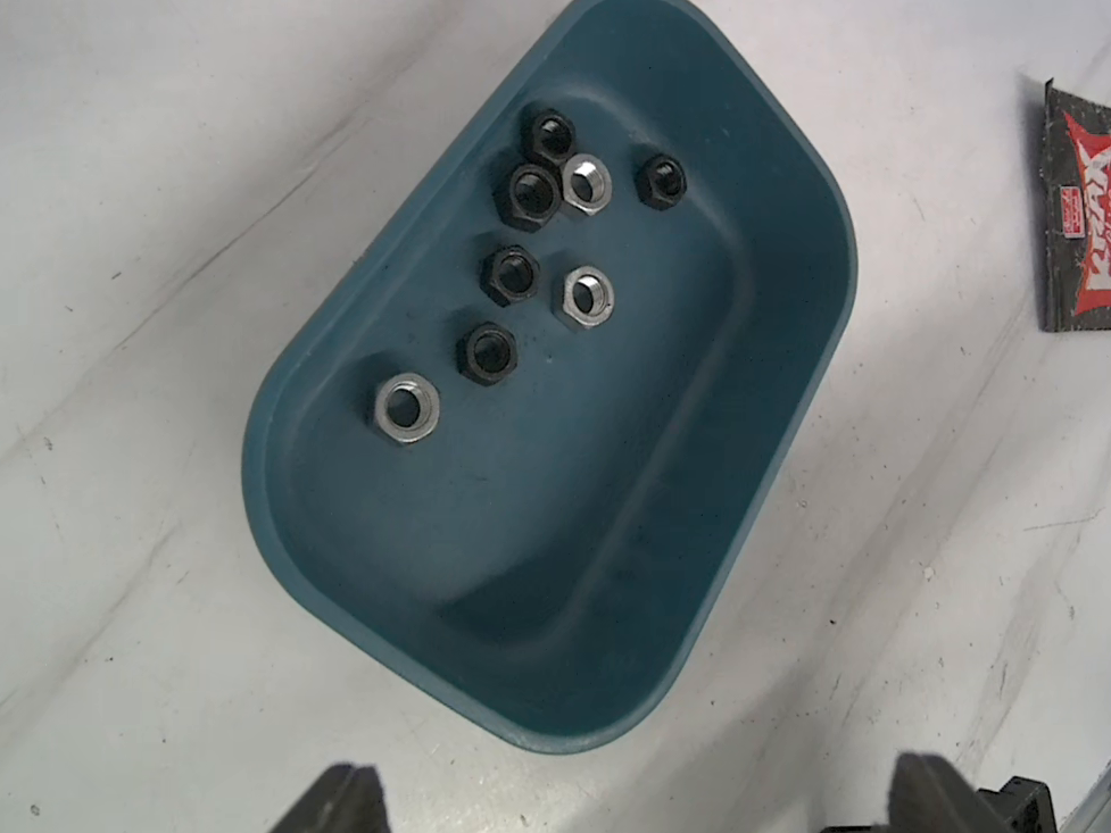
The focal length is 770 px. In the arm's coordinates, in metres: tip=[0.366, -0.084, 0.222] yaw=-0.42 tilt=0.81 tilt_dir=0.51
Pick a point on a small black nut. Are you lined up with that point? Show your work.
Small black nut: at (506, 274)
Spot straight below the gripper: (350, 621)
Gap right in the picture ≈ 0.069 m
Gap up in the picture ≈ 0.113 m
Picture right, in the arm's axes = (cos(yaw), sin(yaw)) = (cos(-0.42), sin(-0.42)) = (0.913, -0.408)
Picture up, in the arm's axes = (-sin(yaw), cos(yaw)) = (0.408, 0.913)
Move = gap right · picture right + gap up · picture up = 0.069 · (0.913, -0.408) + 0.113 · (0.408, 0.913) = (0.109, 0.075) m
Target = tip + move = (0.366, -0.084) + (0.109, 0.075) = (0.475, -0.009) m
Distance to move = √(0.109² + 0.075²) = 0.132 m
Lined up (within 0.02 m)? 0.132 ≥ 0.02, so no
